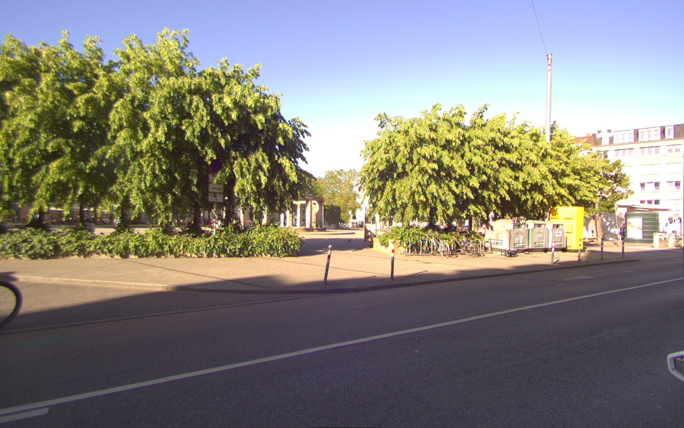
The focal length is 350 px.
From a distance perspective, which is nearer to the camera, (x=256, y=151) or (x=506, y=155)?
(x=256, y=151)

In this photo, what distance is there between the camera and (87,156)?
11.7m

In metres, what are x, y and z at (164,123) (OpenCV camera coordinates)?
(-6.23, -3.11, 12.16)

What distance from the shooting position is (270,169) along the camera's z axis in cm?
1397

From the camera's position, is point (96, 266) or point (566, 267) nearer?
point (96, 266)

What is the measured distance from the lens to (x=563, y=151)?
20.3 meters

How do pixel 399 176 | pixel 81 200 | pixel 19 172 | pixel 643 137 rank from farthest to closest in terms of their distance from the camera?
1. pixel 643 137
2. pixel 399 176
3. pixel 81 200
4. pixel 19 172

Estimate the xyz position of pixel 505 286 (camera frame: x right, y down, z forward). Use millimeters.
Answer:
(3905, 1625, 8513)

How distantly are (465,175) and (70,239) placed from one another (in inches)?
623

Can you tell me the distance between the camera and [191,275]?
914cm

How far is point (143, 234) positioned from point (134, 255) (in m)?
0.90

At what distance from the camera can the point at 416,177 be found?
15.4 meters

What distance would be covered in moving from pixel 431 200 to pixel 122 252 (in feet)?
41.0

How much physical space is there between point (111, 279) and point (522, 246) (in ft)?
56.0

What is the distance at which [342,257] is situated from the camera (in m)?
13.5

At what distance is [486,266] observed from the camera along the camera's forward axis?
39.9ft

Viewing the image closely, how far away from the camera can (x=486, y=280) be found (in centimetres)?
942

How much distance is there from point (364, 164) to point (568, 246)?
1242 centimetres

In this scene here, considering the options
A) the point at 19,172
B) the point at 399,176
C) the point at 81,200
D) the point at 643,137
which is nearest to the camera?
the point at 19,172

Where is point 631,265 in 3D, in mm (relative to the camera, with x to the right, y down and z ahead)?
(10679, 1743, 13079)

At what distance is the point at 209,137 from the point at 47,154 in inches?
210

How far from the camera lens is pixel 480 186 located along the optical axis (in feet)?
60.0
